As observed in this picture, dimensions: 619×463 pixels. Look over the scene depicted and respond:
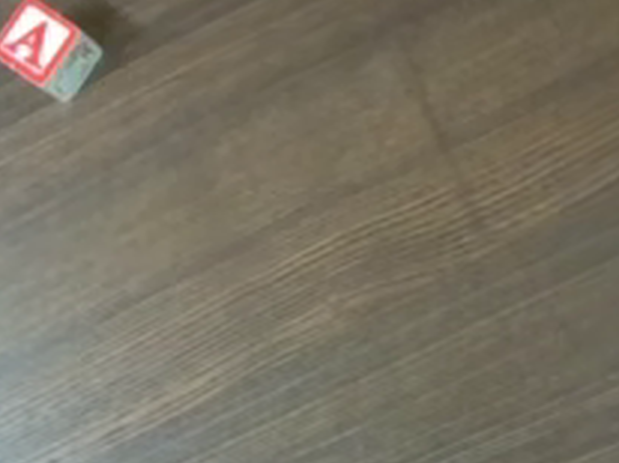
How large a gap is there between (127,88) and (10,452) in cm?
17.1

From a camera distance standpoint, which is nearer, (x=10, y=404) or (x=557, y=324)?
(x=557, y=324)

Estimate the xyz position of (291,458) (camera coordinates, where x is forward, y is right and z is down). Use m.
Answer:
(0.417, -0.007, 0.098)

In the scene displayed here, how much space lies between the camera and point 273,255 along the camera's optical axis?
429mm

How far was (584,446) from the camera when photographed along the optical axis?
0.40 metres

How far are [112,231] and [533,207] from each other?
187 millimetres

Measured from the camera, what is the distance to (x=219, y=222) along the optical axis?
1.424ft

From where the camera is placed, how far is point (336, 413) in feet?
1.37

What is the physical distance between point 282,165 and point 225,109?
0.04m

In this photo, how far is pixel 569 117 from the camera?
1.374ft

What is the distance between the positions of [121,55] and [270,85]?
0.07 meters

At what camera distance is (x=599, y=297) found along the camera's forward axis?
1.338ft

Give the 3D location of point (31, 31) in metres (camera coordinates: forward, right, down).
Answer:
(0.423, -0.118, -0.086)

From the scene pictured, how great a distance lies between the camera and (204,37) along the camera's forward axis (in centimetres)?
44.5

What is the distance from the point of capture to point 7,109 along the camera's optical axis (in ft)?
1.49

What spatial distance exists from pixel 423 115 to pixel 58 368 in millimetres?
197

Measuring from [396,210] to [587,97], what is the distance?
0.10m

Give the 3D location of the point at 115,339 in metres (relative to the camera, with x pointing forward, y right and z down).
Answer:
(0.434, -0.085, 0.048)

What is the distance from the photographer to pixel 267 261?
0.43 meters
